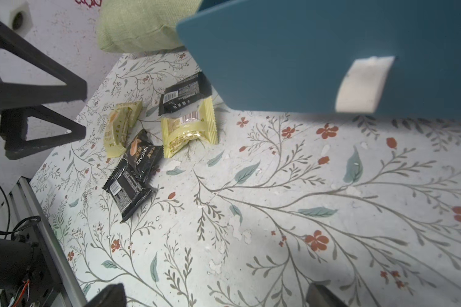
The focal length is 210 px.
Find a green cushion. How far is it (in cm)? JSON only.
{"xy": [136, 25], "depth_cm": 34.8}
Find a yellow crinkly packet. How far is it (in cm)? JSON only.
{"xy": [192, 127], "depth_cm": 24.8}
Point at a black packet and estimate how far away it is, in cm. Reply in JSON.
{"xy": [192, 90], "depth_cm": 30.6}
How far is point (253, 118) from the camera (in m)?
0.244
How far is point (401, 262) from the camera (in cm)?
13.3
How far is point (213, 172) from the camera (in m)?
0.239
